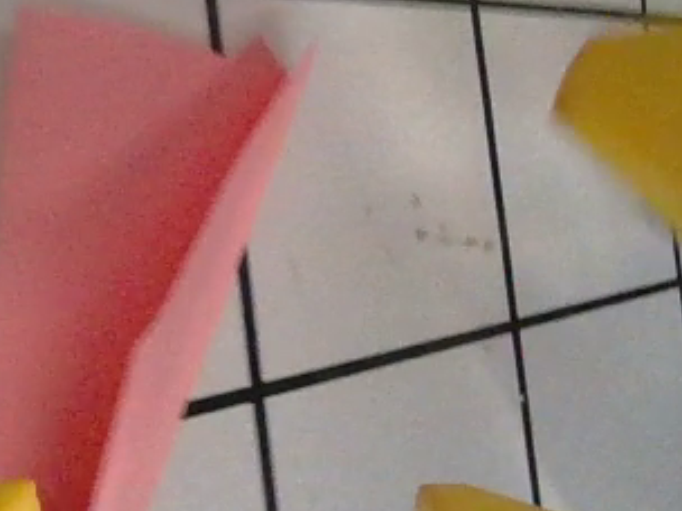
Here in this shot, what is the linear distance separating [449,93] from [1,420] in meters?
0.161

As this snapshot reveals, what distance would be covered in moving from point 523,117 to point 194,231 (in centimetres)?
13.3

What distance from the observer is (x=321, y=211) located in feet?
0.761

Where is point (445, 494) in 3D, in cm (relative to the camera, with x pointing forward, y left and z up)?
(9.0, -1.0, -2.3)

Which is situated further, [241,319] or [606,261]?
[606,261]

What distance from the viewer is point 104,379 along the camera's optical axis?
187 mm

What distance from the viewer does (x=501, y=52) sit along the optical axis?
286mm

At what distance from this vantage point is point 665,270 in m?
0.344

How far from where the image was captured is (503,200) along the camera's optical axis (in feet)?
0.928

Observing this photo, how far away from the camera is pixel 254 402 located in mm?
215

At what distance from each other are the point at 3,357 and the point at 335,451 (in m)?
0.093

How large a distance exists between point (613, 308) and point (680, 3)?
0.433 feet

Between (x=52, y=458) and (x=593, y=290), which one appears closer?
(x=52, y=458)

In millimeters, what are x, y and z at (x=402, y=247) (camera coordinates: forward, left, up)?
(252, -16, 2)

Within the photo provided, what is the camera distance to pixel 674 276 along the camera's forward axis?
0.348 meters

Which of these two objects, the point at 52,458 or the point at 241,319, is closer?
the point at 52,458

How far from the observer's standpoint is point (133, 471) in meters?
0.191

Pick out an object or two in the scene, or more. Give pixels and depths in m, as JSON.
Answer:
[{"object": "plane", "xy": [115, 310], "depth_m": 0.190}]
